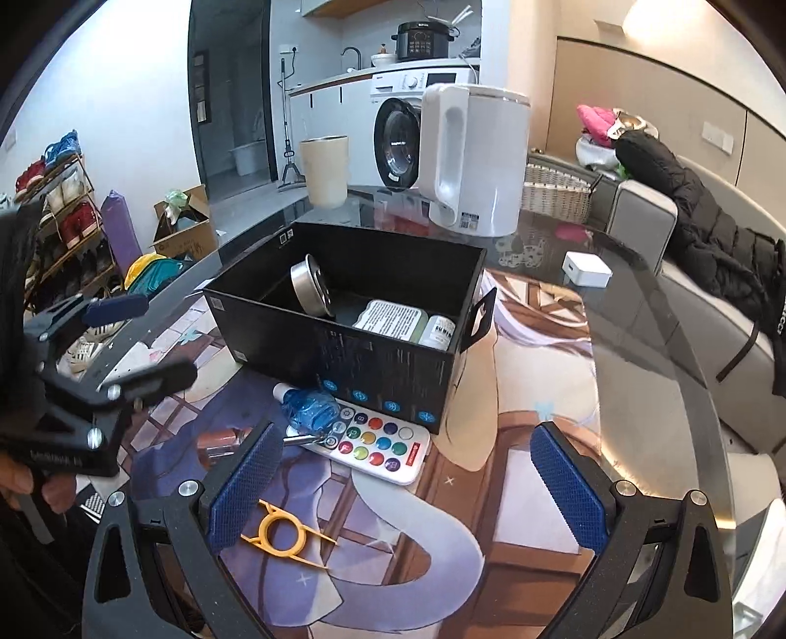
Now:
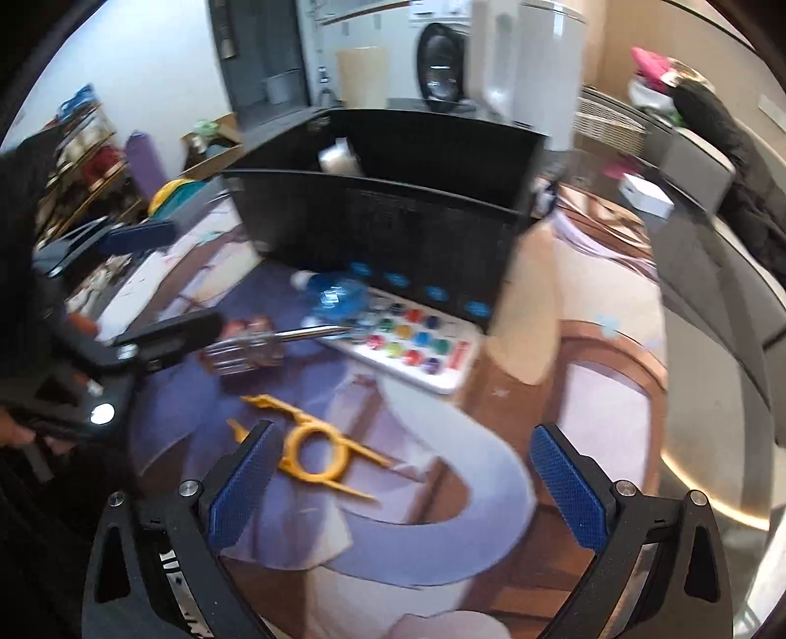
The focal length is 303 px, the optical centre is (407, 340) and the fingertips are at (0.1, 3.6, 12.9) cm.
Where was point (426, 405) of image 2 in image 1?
[390, 494]
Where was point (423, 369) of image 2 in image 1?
[385, 467]
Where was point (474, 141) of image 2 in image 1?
[423, 256]
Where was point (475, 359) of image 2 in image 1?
[427, 455]
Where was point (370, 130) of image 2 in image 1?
[331, 247]
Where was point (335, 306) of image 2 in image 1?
[310, 419]
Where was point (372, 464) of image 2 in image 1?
[350, 542]
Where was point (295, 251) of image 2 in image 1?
[271, 365]
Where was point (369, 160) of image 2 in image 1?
[332, 274]
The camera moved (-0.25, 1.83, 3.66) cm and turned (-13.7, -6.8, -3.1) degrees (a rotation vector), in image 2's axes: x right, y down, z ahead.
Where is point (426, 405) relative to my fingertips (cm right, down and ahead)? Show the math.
In image 1: (390, 494)
Lens distortion: small
With the camera's turn undone = (390, 494) rotated by (13.7, 6.8, 3.1) degrees = (420, 411)
Parallax in x = 420 − 426 = -6 px, too small to triangulate
Depth ≈ 13.3 cm
Right of the camera = (x − centre x) × depth / focal length = (426 − 407) × 13.3 / 303 = 0.8 cm
Down from the camera = (y − centre y) × depth / focal length = (405 − 340) × 13.3 / 303 = 2.9 cm
From the fingertips = (right, down, depth) − fingertips = (0.8, 2.9, 13.3) − (0.1, 3.6, 12.9) = (0.7, -0.7, 0.4) cm
Would closing now pinch that exact spot? maybe
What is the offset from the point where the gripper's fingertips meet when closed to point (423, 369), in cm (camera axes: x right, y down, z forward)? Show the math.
In image 1: (385, 467)
Lens distortion: too large to triangulate
Depth ≈ 13.5 cm
Right of the camera = (x − centre x) × depth / focal length = (423 − 407) × 13.5 / 303 = 0.7 cm
Down from the camera = (y − centre y) × depth / focal length = (369 − 340) × 13.5 / 303 = 1.3 cm
From the fingertips = (right, down, depth) − fingertips = (0.7, 1.3, 13.5) − (0.1, 3.6, 12.9) = (0.6, -2.3, 0.6) cm
Would closing now pinch that exact spot? no
